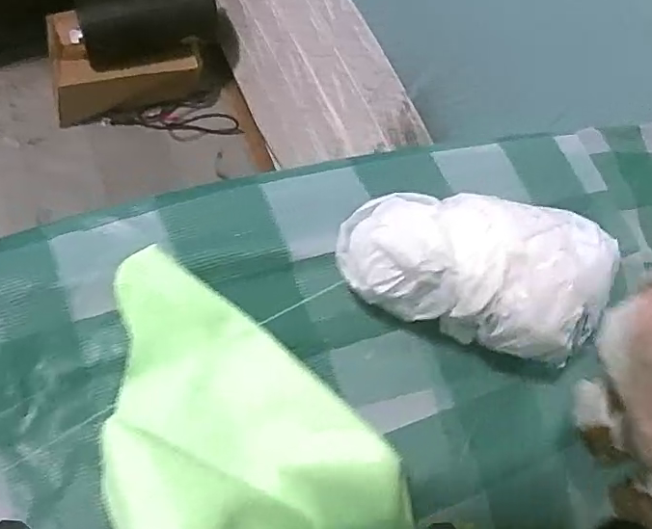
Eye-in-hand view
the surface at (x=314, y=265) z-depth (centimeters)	19.5
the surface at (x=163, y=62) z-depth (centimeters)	93.9
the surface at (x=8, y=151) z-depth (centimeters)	91.1
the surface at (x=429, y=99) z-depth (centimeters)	60.1
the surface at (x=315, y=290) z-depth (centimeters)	19.2
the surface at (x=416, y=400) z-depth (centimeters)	19.1
